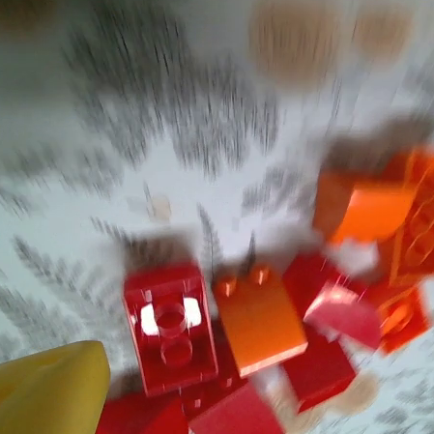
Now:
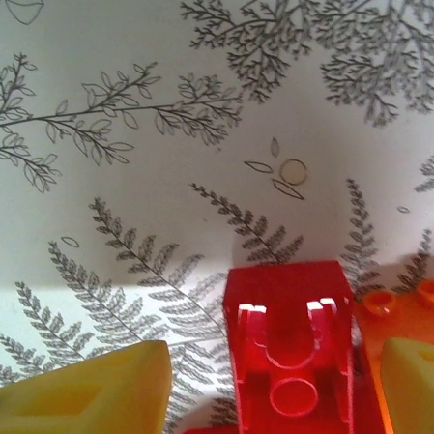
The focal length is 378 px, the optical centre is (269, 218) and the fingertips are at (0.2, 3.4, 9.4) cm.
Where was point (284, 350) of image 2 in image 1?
[168, 325]
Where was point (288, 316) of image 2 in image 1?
[167, 303]
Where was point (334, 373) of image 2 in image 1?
[202, 335]
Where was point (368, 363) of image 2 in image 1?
[222, 324]
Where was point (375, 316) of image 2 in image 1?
[225, 294]
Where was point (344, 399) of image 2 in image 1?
[210, 349]
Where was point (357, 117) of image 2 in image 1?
[198, 167]
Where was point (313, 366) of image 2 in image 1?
[188, 332]
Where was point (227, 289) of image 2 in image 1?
[124, 287]
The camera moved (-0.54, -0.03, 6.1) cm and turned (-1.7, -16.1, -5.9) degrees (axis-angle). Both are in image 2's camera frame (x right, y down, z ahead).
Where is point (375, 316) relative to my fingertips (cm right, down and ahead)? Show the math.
Match in image 1: (225, 294)
Lens distortion: small
Without the rotation = (225, 294) rotated by (1.7, 16.1, 5.9) degrees = (325, 283)
Shift in x = 325 - 375 = -50 px
Pixels from centre = 325 - 269 = 56 px
Depth = (focal length · move right - pixels from centre · move ahead) / shift = (378 · (-0.54) - 56 · 6.1) / (-50) = (-204.12 - 341.6) / (-50) = -545.72 / (-50) = 10.9 cm
Right of the camera = (x - centre x) · depth / focal length = (375 - 269) · 10.9 / 378 = 3.1 cm
Down from the camera = (y - centre y) · depth / focal length = (316 - 218) · 10.9 / 378 = 2.8 cm
Offset = (right, down, depth) - fingertips = (3.1, 2.8, 10.9) - (0.2, 3.4, 9.4) = (2.9, -0.6, 1.5) cm
Between the fingers? no
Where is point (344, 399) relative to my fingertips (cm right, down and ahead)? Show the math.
Match in image 1: (210, 349)
Lens distortion: small
Without the rotation = (210, 349) rotated by (1.7, 16.1, 5.9) degrees = (304, 334)
Shift in y = 334 - 399 = -65 px
Pixels from centre = 334 - 218 = 116 px
Depth = (focal length · move down - pixels from centre · move ahead) / shift = (378 · (-0.03) - 116 · 6.1) / (-65) = (-11.34 - 707.6) / (-65) = -718.94 / (-65) = 11.1 cm
Right of the camera = (x - centre x) · depth / focal length = (344 - 269) · 11.1 / 378 = 2.2 cm
Down from the camera = (y - centre y) · depth / focal length = (399 - 218) · 11.1 / 378 = 5.3 cm
Offset = (right, down, depth) - fingertips = (2.2, 5.3, 11.1) - (0.2, 3.4, 9.4) = (2.0, 1.9, 1.7) cm
Between the fingers? no
